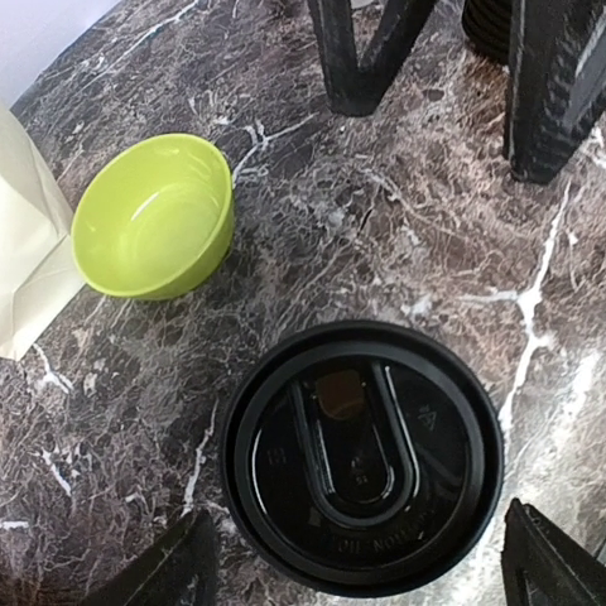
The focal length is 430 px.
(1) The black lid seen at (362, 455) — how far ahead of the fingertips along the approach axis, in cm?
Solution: approximately 2.5 cm
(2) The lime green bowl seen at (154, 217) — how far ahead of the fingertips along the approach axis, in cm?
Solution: approximately 21.3 cm
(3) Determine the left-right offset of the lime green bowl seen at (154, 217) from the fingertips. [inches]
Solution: 5.5 in to the left
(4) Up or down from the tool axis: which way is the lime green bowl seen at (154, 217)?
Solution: up
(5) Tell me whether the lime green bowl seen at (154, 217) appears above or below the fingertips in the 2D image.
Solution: above
